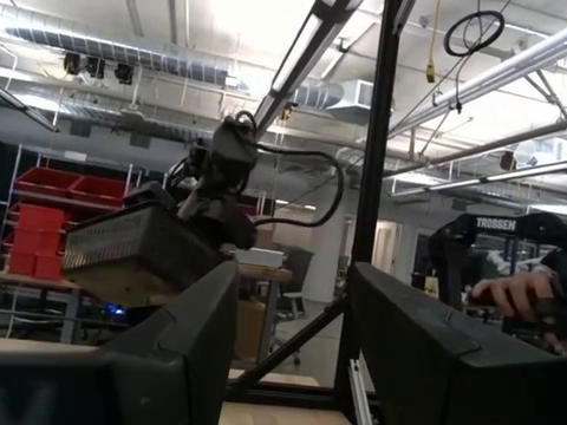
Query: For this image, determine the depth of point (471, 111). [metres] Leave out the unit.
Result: 3.93
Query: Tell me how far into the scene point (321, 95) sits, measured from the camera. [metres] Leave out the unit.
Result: 3.71
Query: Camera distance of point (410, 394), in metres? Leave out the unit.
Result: 0.07
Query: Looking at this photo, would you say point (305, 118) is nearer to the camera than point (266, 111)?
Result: no
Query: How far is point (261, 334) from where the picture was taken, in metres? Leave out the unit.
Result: 2.90
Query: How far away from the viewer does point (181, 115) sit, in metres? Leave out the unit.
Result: 4.74
